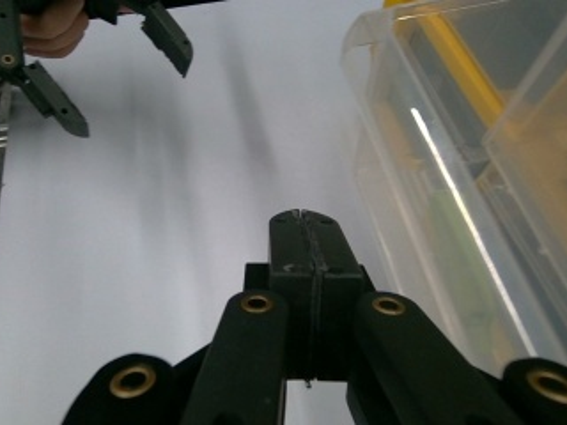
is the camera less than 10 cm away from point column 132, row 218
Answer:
no
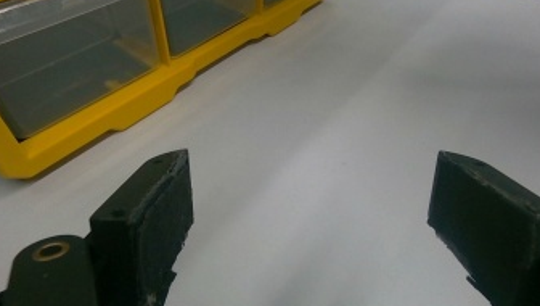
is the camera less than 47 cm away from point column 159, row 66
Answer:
yes
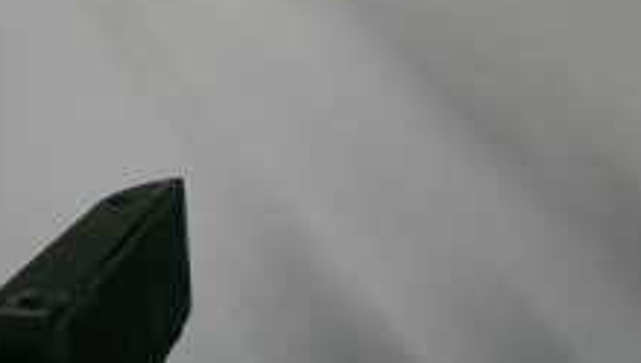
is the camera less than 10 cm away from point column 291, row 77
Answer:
no
